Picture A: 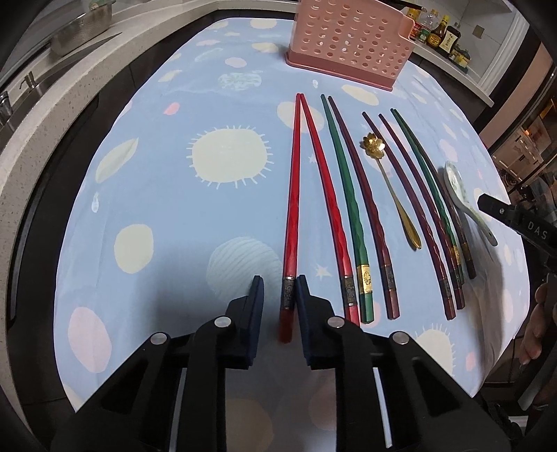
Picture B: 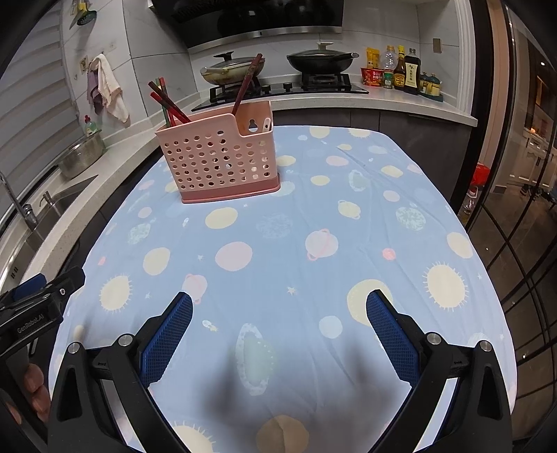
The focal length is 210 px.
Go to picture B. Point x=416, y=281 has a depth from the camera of 21.1 centimetres.
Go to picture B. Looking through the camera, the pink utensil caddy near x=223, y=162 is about 31.4 centimetres away.
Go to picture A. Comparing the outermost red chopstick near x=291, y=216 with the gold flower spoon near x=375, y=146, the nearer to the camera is the outermost red chopstick.
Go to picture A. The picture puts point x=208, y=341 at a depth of 6.5 centimetres.
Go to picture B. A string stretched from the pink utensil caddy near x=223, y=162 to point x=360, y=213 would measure 21.9 centimetres.
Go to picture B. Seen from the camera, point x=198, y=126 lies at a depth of 26.6 centimetres.
